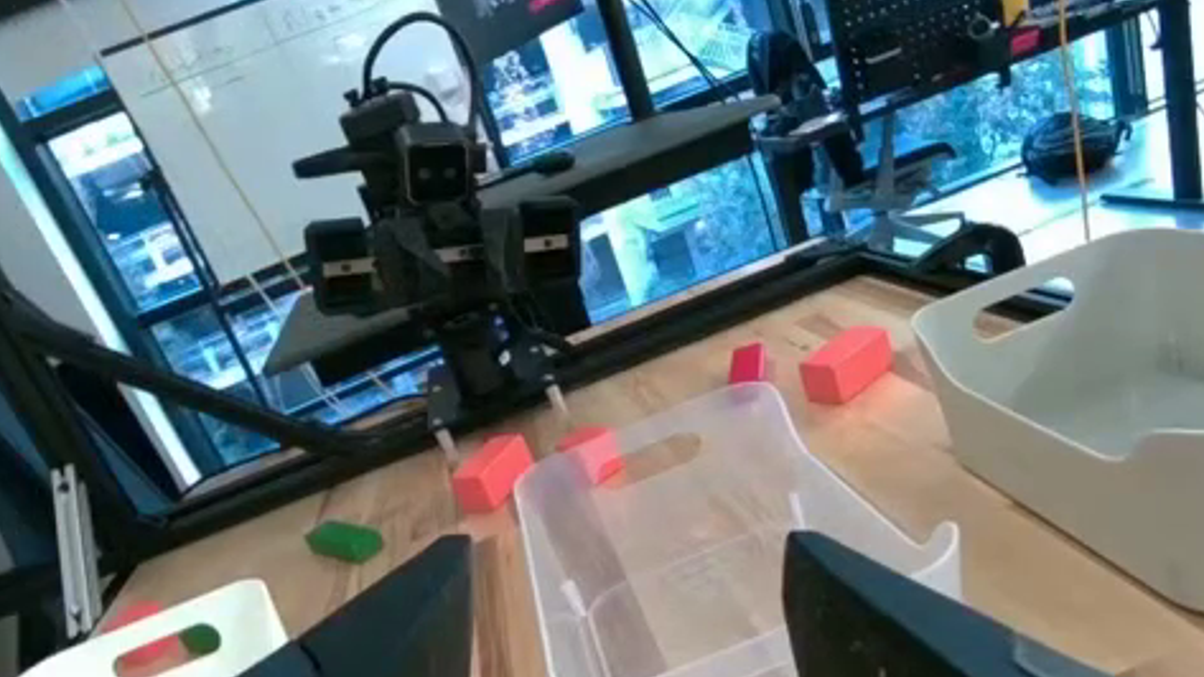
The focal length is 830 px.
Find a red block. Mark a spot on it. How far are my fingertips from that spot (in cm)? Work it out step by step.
Where the fingertips would meet: pixel (640, 566), depth ≈ 10.9 cm
Red block: pixel (854, 357), depth ≈ 54.9 cm
Ahead = object depth − fingertip depth = 54.9 − 10.9 = 44.0 cm
Right of the fingertips ≈ 18.5 cm
Down from the fingertips ≈ -6.3 cm
Distance = √(ahead² + right² + down²) = √(44.0² + 18.5² + (-6.3)²) = 48.1 cm
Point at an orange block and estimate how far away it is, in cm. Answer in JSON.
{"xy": [591, 459], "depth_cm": 43.5}
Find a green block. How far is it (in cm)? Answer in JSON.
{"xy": [344, 540], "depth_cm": 60.1}
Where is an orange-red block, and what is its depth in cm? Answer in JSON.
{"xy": [752, 360], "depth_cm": 63.7}
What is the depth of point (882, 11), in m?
2.52
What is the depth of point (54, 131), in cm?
314.7
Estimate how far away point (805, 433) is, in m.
0.53
